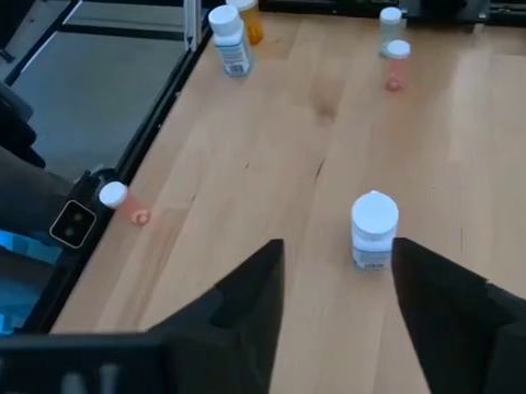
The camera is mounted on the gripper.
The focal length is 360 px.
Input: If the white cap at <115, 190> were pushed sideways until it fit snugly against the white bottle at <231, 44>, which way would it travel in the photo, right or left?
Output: right
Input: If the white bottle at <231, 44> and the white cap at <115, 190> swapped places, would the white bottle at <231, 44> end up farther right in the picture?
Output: no
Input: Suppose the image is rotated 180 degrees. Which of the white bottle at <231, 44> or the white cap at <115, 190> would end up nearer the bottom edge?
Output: the white bottle
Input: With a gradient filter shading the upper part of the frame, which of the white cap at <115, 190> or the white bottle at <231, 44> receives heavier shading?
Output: the white bottle
